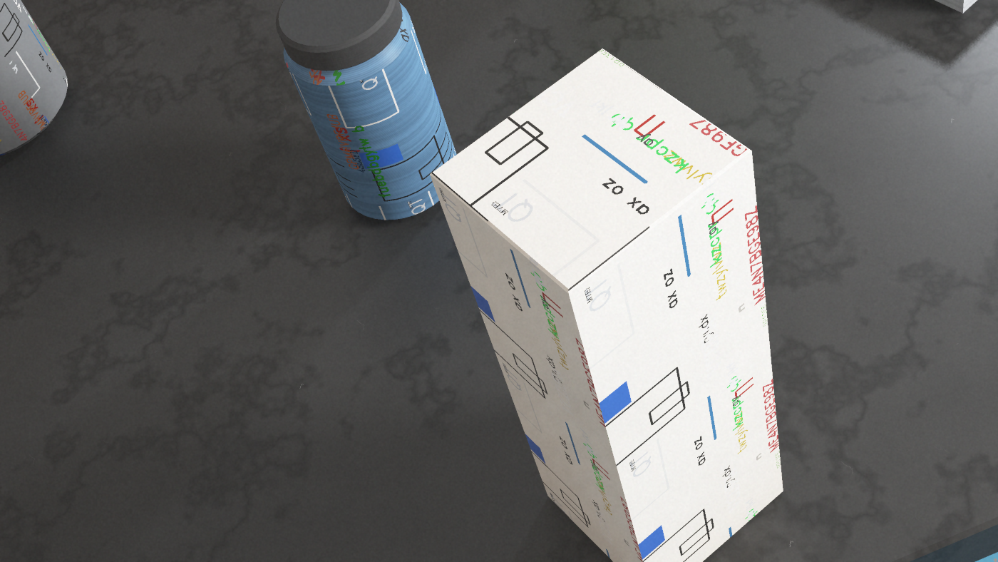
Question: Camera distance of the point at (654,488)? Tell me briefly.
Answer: The depth of the point at (654,488) is 49 centimetres.

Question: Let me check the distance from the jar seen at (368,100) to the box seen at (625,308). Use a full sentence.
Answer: A straight line from the jar seen at (368,100) to the box seen at (625,308) would be 26 centimetres long.

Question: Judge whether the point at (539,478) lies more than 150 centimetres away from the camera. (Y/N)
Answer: N

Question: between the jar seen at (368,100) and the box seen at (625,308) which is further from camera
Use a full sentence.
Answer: Out of the jar seen at (368,100) and the box seen at (625,308), the one further from the camera is the jar.

